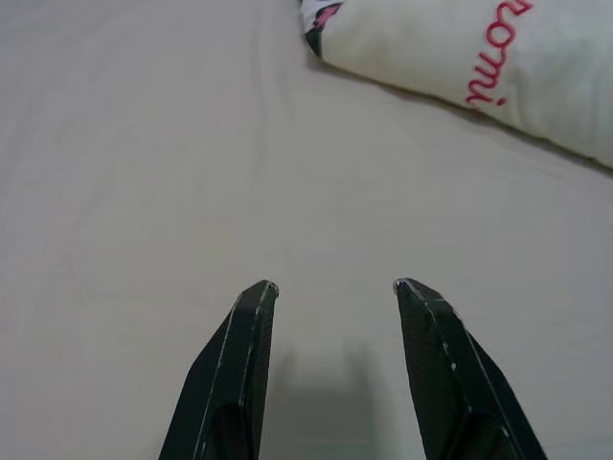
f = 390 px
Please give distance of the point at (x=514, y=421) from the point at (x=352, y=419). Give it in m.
Looks like 0.172 meters.
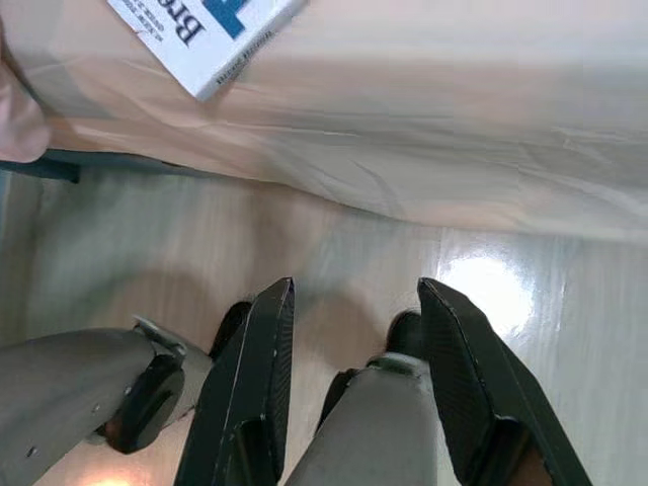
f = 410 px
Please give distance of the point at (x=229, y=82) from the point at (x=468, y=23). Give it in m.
Looks like 0.130 meters.
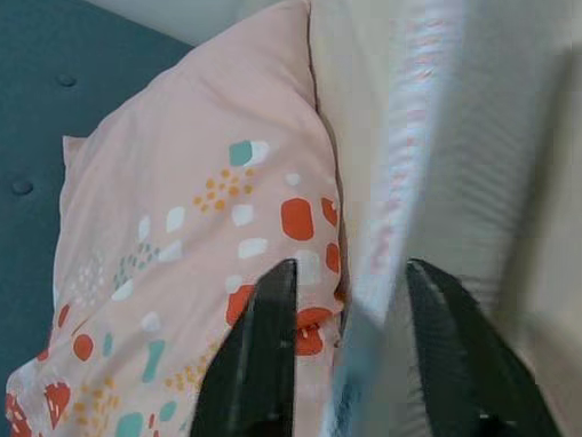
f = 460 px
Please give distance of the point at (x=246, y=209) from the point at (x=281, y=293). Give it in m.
Looks like 0.254 meters.
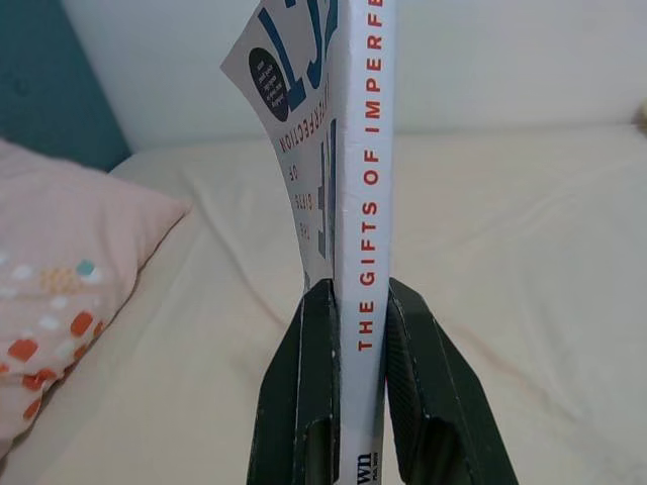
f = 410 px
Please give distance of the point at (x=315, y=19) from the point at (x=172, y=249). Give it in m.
Looks like 0.689 meters.
